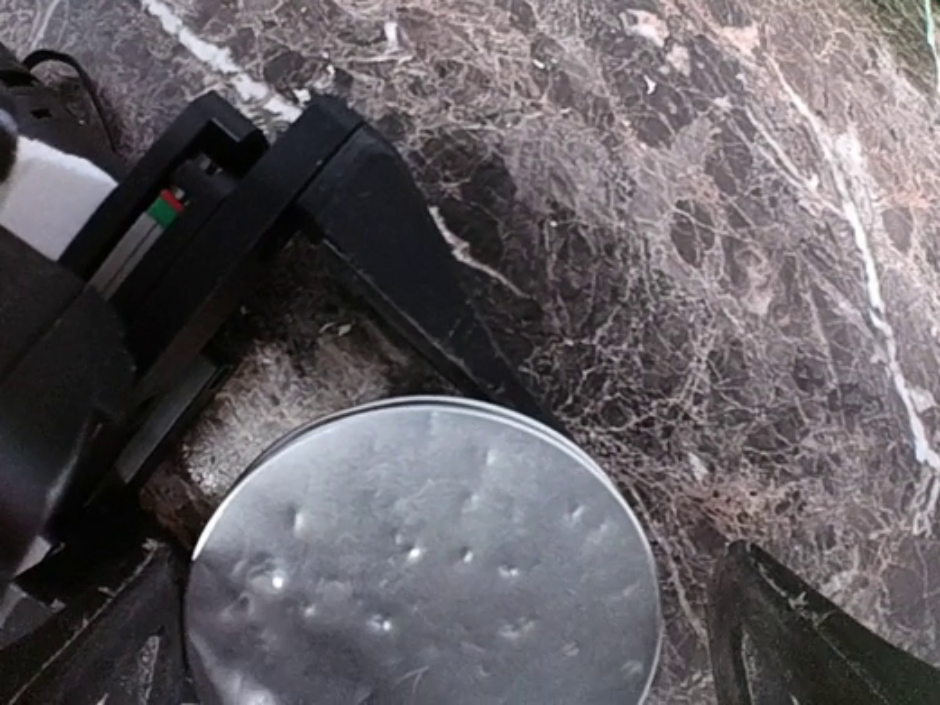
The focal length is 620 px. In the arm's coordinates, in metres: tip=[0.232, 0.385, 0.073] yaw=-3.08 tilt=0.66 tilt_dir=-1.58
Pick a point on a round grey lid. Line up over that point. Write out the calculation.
Round grey lid: at (417, 550)
Where the gripper would land: (449, 586)
Gap right in the picture ≈ -0.006 m
Gap up in the picture ≈ 0.007 m
Picture right, in the arm's axes = (cos(yaw), sin(yaw)) = (cos(-3.08), sin(-3.08)) = (-0.998, -0.062)
Picture up, in the arm's axes = (-sin(yaw), cos(yaw)) = (0.062, -0.998)
Move = gap right × picture right + gap up × picture up = -0.006 × (-0.998, -0.062) + 0.007 × (0.062, -0.998) = (0.006, -0.007) m
New position = tip + move = (0.232, 0.385) + (0.006, -0.007) = (0.238, 0.378) m
Distance to move = √(0.006² + (-0.007)²) = 0.009 m
Lined up to begin with (within 0.02 m)? 0.009 < 0.02, so yes
